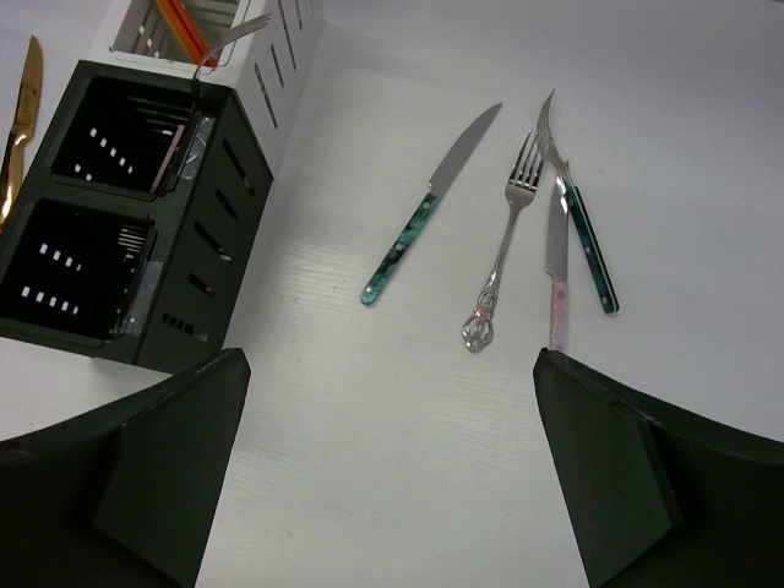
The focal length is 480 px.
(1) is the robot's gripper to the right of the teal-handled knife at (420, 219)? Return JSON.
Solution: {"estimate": false}
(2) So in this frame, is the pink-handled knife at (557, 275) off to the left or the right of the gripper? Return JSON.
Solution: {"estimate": "right"}
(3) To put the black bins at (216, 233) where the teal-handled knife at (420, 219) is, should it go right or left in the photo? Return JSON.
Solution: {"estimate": "right"}
